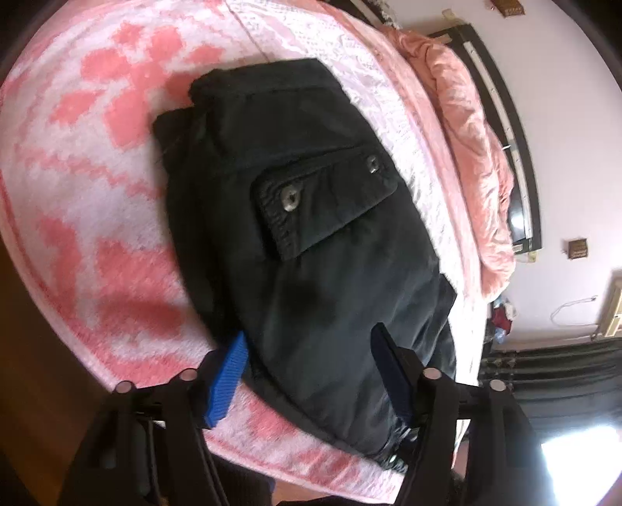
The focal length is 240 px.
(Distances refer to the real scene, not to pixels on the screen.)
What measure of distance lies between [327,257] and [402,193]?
103 millimetres

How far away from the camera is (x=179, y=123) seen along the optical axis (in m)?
0.101

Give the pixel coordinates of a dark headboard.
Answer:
(516, 156)

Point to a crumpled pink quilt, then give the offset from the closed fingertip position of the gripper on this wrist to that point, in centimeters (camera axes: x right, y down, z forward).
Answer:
(466, 148), offset (62.0, -49.6, 58.7)

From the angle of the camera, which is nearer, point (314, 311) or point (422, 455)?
point (422, 455)

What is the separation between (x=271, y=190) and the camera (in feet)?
0.352

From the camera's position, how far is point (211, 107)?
0.094 meters

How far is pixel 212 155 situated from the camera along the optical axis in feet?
0.319

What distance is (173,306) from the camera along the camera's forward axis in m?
0.099

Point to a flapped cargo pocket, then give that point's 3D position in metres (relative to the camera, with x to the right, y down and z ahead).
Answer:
(322, 202), at (0.006, -0.033, 0.124)

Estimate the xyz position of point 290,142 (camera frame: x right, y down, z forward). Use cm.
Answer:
(-1.0, -6.5, 11.6)

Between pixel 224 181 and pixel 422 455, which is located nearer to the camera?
pixel 422 455

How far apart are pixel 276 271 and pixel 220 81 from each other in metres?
0.108

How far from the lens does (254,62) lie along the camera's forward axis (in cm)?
14.1

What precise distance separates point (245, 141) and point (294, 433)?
0.183m

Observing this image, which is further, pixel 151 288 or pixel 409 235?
pixel 409 235

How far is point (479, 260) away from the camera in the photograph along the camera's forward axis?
0.967 meters

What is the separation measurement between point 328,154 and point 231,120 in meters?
0.059

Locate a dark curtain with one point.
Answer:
[563, 374]

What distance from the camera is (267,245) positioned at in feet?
0.364

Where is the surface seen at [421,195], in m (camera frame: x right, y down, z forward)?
(0.187, -0.116, 0.359)
